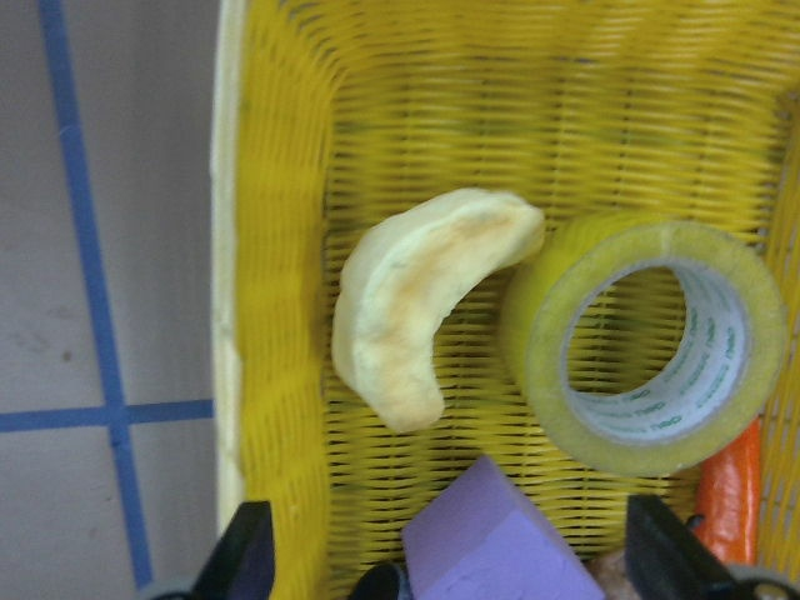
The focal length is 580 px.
Q1. How far ahead along the tool axis is the tape at (659,428) from the TCP?
A1. Measured along the approach axis, the fingertips are short of the tape at (659,428) by 0.098 m.

Q2. Sideways, where's the tape at (659,428) compared to the fingertips?
A2. The arm's lateral step to align the jaws with the tape at (659,428) is 0.102 m right.

